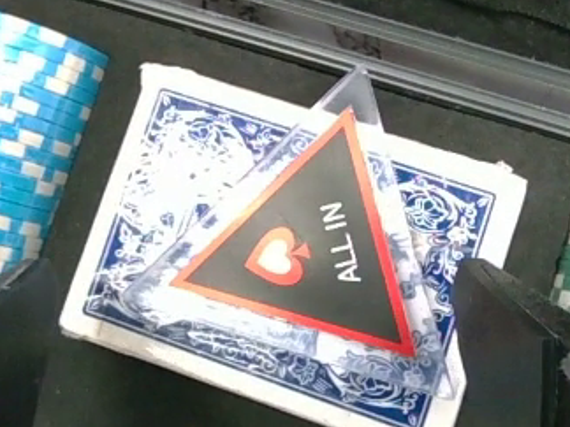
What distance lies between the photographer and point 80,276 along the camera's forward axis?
17.4cm

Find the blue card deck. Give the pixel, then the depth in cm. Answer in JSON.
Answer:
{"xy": [141, 227], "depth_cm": 17.3}

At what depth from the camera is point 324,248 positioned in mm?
160

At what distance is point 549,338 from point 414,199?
7.2 centimetres

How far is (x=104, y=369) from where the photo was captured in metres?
0.178

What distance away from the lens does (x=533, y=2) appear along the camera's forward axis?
176 mm

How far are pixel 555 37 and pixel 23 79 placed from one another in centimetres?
12.3

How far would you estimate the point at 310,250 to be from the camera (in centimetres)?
16.0

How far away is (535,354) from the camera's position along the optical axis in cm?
10.2

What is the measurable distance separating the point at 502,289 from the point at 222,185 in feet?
0.237

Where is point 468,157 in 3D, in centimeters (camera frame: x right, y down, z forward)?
(4.2, -1.3, 17.3)

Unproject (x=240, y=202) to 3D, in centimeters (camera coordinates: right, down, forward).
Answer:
(-1.0, -0.2, 16.5)

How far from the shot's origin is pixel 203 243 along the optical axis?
0.165m

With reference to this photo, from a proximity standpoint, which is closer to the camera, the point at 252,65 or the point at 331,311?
the point at 331,311

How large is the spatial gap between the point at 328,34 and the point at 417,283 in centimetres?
6.1

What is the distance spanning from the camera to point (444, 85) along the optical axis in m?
0.175
